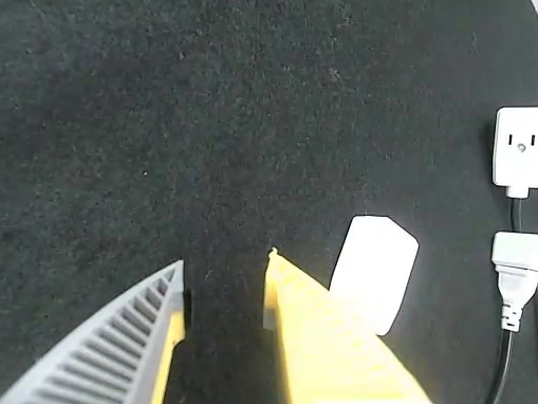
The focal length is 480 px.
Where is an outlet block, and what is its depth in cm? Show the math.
Position in the image: (523, 154)
Edges: (517, 197), (526, 107)
Span in the image = sqrt((526 - 517)**2 + (197 - 107)**2) = 90 px
Physical span ~ 5.5 cm
Distance from the camera = focal length * physical span / span in the image = 480 * 5.5 / 90 = 29.3 cm
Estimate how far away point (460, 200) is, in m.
0.284
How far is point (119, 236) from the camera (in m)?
0.170
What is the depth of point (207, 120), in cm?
19.4
